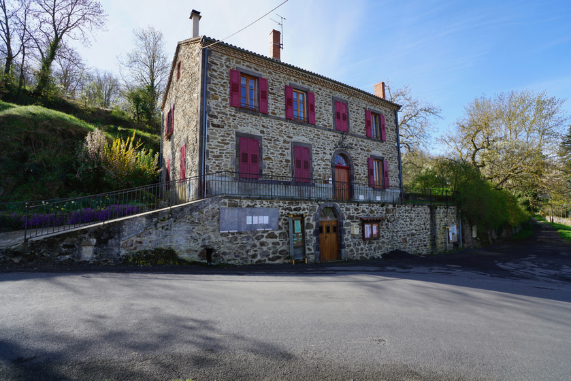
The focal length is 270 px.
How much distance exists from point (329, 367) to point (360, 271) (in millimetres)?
6727

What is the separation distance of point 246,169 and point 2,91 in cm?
1806

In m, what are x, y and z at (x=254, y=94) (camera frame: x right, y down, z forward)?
(-1.37, -4.20, 11.89)

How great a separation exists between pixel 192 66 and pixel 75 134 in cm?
827

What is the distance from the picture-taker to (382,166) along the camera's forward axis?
15977 millimetres

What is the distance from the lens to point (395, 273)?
8.88 metres

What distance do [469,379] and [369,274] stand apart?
19.2 ft

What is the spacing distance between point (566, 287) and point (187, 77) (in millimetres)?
15699

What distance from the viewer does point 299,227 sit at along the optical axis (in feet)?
34.5

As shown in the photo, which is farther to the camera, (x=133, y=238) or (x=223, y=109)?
(x=223, y=109)

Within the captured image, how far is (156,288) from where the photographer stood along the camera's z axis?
555cm

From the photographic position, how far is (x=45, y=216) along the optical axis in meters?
9.13

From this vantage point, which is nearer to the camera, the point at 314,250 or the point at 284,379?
the point at 284,379

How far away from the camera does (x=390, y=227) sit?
13.7 m

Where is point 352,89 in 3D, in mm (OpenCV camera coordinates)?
(3707, -5617, 15047)

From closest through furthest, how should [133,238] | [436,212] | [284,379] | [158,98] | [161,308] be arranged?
[284,379]
[161,308]
[133,238]
[436,212]
[158,98]

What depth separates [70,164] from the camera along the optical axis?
1339cm

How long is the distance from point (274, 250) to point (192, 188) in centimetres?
394

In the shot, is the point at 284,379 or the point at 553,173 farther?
the point at 553,173

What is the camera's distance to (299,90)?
13.3 m

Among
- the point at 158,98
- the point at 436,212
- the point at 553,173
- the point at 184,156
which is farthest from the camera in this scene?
the point at 158,98

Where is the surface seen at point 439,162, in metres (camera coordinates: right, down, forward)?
(11.03, -2.02, 19.33)

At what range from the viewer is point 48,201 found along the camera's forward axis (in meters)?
10.5
